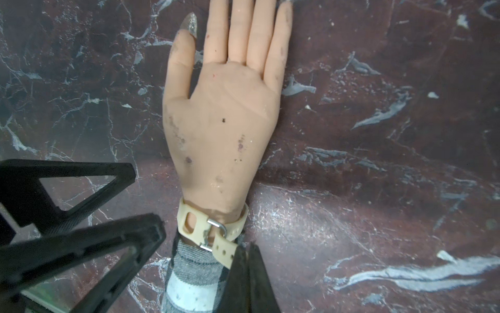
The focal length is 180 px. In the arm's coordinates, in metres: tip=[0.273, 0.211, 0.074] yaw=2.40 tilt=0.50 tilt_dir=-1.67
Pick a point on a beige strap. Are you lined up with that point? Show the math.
Beige strap: pixel (223, 249)
Where the gripper would land: (269, 210)
Gap right in the picture ≈ -0.017 m
Gap up in the picture ≈ -0.003 m
Picture right, in the arm's axes = (cos(yaw), sin(yaw)) = (cos(2.40), sin(2.40)) = (-0.737, 0.675)
Picture up, in the arm's axes = (-sin(yaw), cos(yaw)) = (-0.675, -0.737)
Move = gap right × picture right + gap up × picture up = -0.017 × (-0.737, 0.675) + (-0.003) × (-0.675, -0.737) = (0.015, -0.009) m
Target = tip + move = (0.273, 0.211) + (0.015, -0.009) = (0.288, 0.202) m
Distance to move = √(0.015² + (-0.009)²) = 0.017 m
Lined up (within 0.02 m)? 0.017 < 0.02, so yes
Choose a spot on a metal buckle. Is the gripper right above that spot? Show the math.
Metal buckle: pixel (214, 223)
Where the gripper would land: (269, 210)
Gap right in the picture ≈ -0.029 m
Gap up in the picture ≈ 0.005 m, ignoring height (the point only appears below the landing spot because of the viewpoint)
Picture right, in the arm's axes = (cos(yaw), sin(yaw)) = (cos(2.40), sin(2.40)) = (-0.737, 0.675)
Picture up, in the arm's axes = (-sin(yaw), cos(yaw)) = (-0.675, -0.737)
Move = gap right × picture right + gap up × picture up = -0.029 × (-0.737, 0.675) + 0.005 × (-0.675, -0.737) = (0.018, -0.023) m
Target = tip + move = (0.273, 0.211) + (0.018, -0.023) = (0.291, 0.188) m
Distance to move = √(0.018² + (-0.023)²) = 0.029 m
Lined up (within 0.02 m)? 0.029 ≥ 0.02, so no
